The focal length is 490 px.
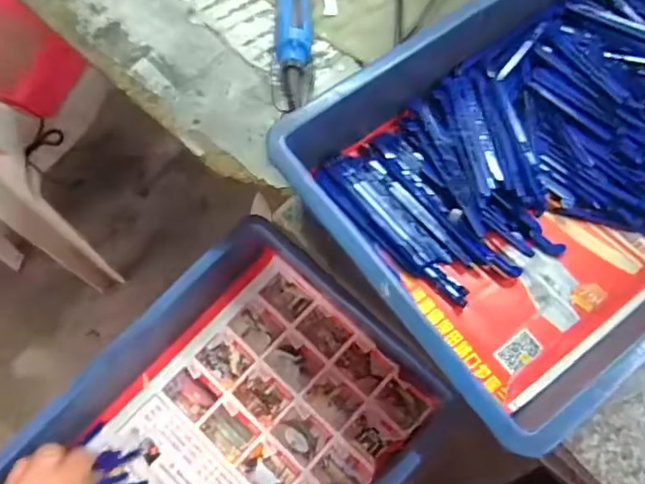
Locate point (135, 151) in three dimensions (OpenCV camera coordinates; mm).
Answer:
(-498, -238, 1425)

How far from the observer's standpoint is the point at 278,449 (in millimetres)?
517

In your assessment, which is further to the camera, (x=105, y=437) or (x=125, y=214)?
(x=125, y=214)

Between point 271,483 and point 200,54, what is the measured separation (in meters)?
0.442

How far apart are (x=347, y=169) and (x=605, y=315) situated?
0.242 m

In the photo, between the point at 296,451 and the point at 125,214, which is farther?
the point at 125,214

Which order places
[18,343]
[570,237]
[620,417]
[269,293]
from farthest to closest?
[18,343] > [269,293] > [570,237] > [620,417]

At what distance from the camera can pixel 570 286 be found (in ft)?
1.242

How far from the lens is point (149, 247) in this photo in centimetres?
117.0

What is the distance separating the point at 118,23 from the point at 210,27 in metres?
0.091

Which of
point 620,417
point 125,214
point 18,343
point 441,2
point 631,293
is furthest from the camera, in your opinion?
point 125,214

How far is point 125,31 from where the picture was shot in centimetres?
53.2

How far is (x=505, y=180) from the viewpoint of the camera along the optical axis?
397 mm

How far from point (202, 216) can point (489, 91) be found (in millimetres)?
810

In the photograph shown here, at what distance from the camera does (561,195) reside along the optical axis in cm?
40.0

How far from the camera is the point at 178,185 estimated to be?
3.755 ft

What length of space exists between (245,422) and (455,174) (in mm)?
339

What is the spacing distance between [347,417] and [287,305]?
142 mm

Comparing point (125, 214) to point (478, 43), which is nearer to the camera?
point (478, 43)

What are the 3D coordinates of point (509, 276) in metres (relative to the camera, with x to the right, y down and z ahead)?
(0.153, 0.029, 0.386)

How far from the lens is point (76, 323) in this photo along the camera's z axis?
1114 millimetres

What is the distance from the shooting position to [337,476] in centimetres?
50.3

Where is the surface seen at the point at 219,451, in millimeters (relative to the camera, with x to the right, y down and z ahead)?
(-106, 222, 524)
